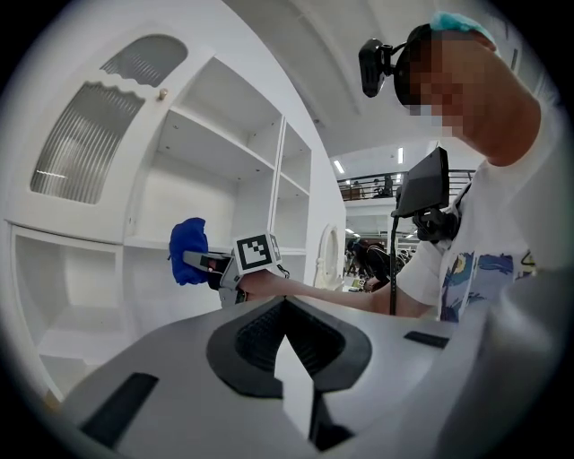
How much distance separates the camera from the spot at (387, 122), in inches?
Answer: Approximately 121.4 in.
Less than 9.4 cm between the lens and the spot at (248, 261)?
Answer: Nope.
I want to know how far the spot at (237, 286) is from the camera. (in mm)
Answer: Approximately 227 mm.
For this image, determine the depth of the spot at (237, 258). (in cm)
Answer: Approximately 21.7 cm.
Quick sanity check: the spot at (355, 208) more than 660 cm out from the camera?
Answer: Nope.
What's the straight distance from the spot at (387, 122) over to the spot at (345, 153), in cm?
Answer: Approximately 185.8 cm.
